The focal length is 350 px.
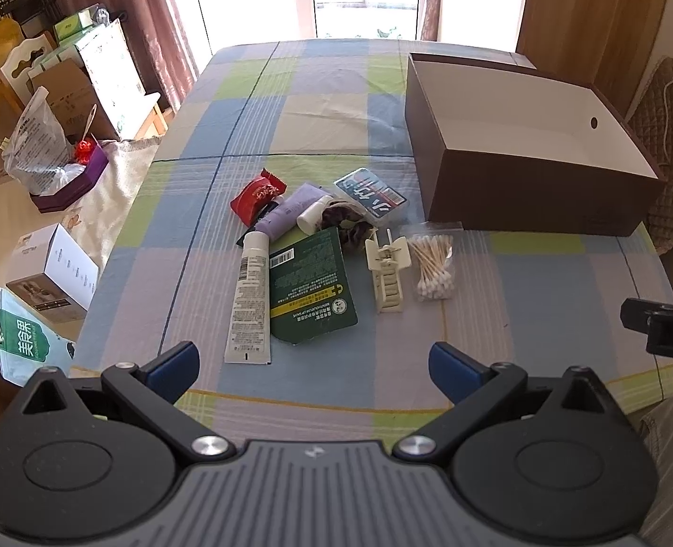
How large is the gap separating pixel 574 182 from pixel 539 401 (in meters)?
0.349

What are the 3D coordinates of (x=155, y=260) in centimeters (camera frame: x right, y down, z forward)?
(-22.3, -1.4, 39.6)

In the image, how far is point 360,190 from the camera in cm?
41.0

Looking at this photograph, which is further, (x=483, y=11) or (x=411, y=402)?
(x=483, y=11)

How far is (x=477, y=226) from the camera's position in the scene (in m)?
0.403

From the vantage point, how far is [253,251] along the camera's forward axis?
36.9 cm

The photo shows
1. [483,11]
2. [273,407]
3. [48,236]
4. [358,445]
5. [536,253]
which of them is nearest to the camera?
[358,445]

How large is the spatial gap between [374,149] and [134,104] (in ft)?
4.022

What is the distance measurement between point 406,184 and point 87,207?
90.8 centimetres

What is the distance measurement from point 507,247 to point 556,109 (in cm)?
32.4

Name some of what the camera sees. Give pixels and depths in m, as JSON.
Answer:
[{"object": "small white bottle", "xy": [314, 213], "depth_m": 0.396}, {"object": "white tube", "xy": [251, 298], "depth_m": 0.348}, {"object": "green card", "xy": [312, 284], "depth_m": 0.346}, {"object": "box", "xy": [535, 189], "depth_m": 0.342}, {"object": "dark scrunchie", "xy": [350, 225], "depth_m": 0.384}]

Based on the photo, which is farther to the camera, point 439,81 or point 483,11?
point 483,11

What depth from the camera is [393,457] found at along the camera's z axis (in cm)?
6.1

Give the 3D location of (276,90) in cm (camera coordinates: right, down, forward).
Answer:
(-10.9, -34.2, 59.3)

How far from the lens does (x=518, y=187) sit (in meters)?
0.343

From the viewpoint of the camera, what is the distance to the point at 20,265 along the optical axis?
1.670 ft

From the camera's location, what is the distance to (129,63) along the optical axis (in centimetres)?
110.4

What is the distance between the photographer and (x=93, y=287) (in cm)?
67.8
